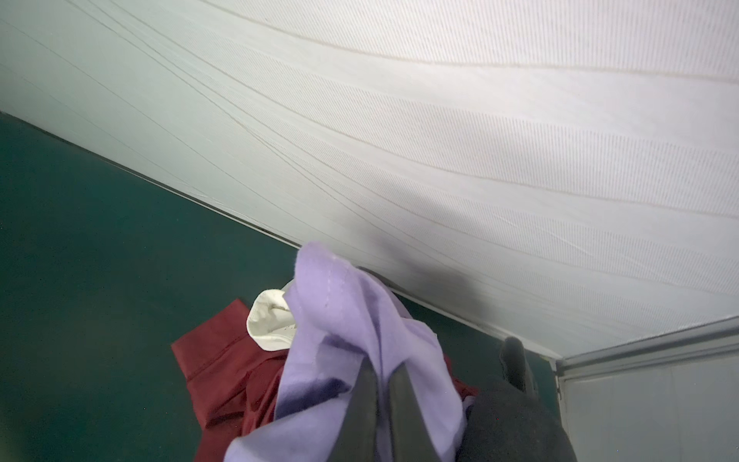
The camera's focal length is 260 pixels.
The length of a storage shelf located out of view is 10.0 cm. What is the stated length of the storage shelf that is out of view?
10.0 cm

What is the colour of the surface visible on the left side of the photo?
The surface on the left side is dark green.

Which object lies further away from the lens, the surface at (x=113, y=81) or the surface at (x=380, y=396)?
The surface at (x=113, y=81).

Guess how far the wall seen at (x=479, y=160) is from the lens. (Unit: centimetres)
28.2 cm.

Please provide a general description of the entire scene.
Several pieces of fabric, including lavender, dark red, off-white and dark grey items, are gathered at the bottom of the view. They lie against a dark green surface, beside a large expanse of pale ribbed material. The dark tips of a gripper are visible at the bottom edge, in front of the lavender fabric.

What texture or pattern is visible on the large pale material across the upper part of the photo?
It has fine ribbing, crossed by several long, thin lines.

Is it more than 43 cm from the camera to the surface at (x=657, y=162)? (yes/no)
No.

